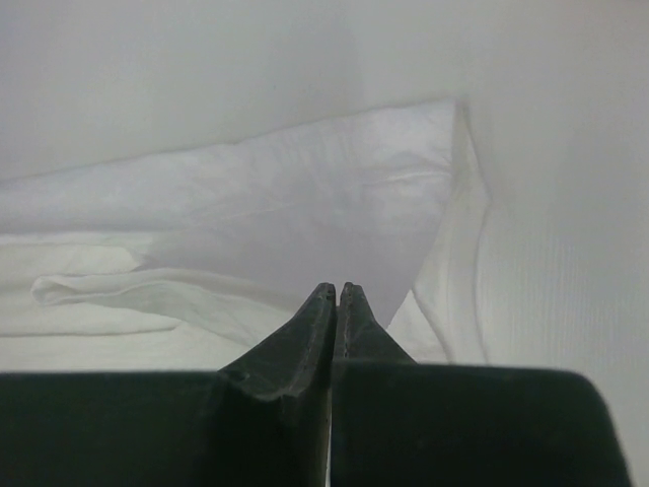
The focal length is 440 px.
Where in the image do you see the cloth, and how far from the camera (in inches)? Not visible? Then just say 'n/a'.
310,203, 13.2 inches
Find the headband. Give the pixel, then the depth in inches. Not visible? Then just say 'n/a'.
n/a
